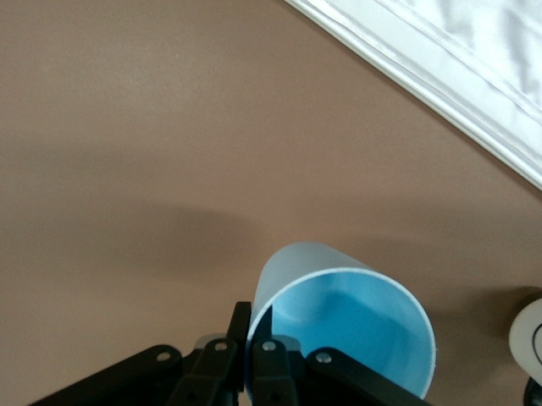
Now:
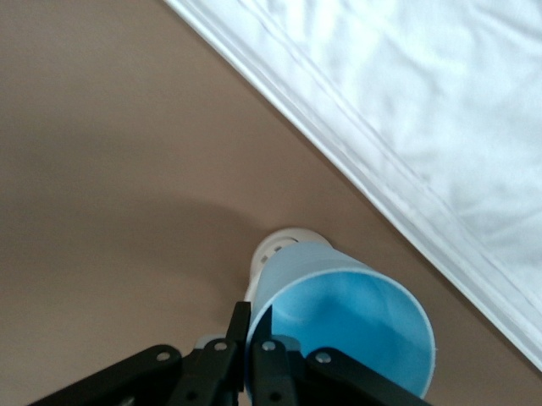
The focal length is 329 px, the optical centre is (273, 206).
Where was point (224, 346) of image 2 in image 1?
on the gripper
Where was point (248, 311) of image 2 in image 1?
on the gripper
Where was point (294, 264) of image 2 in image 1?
moved
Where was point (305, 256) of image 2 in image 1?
moved
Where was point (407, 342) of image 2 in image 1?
moved
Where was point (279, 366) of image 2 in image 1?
on the gripper
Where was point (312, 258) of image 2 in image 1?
moved
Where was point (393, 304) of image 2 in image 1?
moved
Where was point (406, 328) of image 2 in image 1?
moved
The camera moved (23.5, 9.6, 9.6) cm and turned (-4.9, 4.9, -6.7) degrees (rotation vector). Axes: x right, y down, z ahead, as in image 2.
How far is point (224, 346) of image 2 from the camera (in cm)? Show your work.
In image 1: it moves with the camera, so can't triangulate
Depth: about 11.7 cm
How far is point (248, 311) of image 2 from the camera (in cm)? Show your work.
In image 1: it moves with the camera, so can't triangulate
Depth: about 15.1 cm
